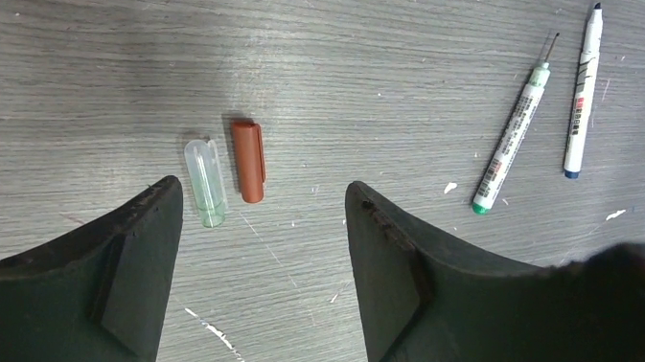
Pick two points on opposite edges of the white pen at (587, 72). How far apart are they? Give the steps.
Real span ≈ 12.5 cm
Edge pixels: (571, 178), (598, 3)
Span in pixels = √((598 − 571)² + (178 − 3)²) = 177 px
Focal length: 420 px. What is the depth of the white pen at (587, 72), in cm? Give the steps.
Distance = focal length × real span ÷ span in pixels = 420 × 12.5 ÷ 177 = 29.7 cm
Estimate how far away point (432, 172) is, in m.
0.262
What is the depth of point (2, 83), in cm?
15.3
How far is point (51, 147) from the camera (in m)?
0.168
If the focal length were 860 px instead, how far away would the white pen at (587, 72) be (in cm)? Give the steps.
Distance = focal length × real span ÷ span in pixels = 860 × 12.5 ÷ 177 = 60.7 cm
